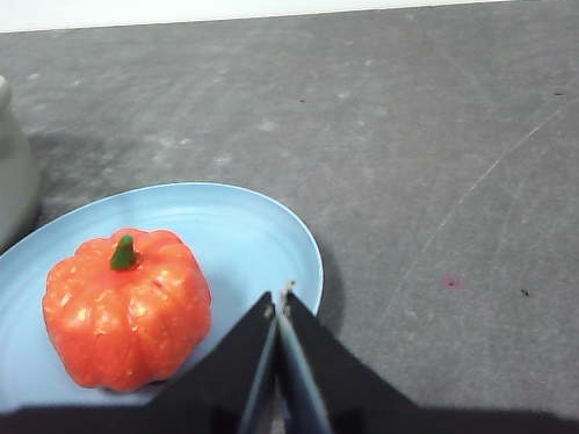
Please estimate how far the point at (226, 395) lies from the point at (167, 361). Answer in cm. 16.6 cm
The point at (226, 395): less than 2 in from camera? no
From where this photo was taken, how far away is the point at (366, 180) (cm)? 38.1 cm
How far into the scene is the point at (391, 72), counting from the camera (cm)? 53.2 cm
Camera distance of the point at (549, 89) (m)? 0.460 m
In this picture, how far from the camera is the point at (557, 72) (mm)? 484 mm
